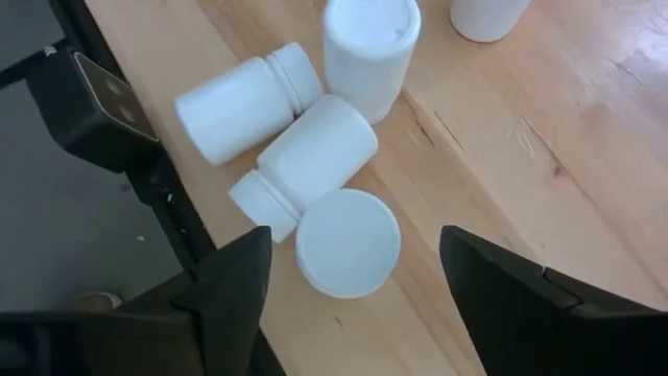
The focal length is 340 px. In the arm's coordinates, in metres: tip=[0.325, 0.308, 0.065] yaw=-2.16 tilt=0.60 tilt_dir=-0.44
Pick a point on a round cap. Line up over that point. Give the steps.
Round cap: at (263, 204)
Spot straight below the gripper: (366, 253)
Offset right in the picture ≈ -0.045 m
Offset up in the picture ≈ 0.020 m
Picture right, in the arm's axes = (cos(yaw), sin(yaw)) = (cos(-2.16), sin(-2.16)) = (-0.556, -0.831)
Picture up, in the arm's axes = (-sin(yaw), cos(yaw)) = (0.831, -0.556)
Move = offset right × picture right + offset up × picture up = -0.045 × (-0.556, -0.831) + 0.020 × (0.831, -0.556) = (0.042, 0.026) m
New position = tip + move = (0.325, 0.308) + (0.042, 0.026) = (0.367, 0.334) m
Length of the move = √(0.042² + 0.026²) = 0.049 m
Lined up before the move (within 0.02 m)? 0.049 ≥ 0.02, so no
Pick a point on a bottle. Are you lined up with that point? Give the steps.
Bottle: at (242, 108)
Spot straight below the gripper: (366, 253)
Offset right in the picture ≈ -0.059 m
Offset up in the picture ≈ 0.068 m
Picture right, in the arm's axes = (cos(yaw), sin(yaw)) = (cos(-2.16), sin(-2.16)) = (-0.556, -0.831)
Picture up, in the arm's axes = (-sin(yaw), cos(yaw)) = (0.831, -0.556)
Move = offset right × picture right + offset up × picture up = -0.059 × (-0.556, -0.831) + 0.068 × (0.831, -0.556) = (0.089, 0.011) m
New position = tip + move = (0.325, 0.308) + (0.089, 0.011) = (0.414, 0.319) m
Length of the move = √(0.089² + 0.011²) = 0.090 m
Lined up (within 0.02 m)? 0.090 ≥ 0.02, so no
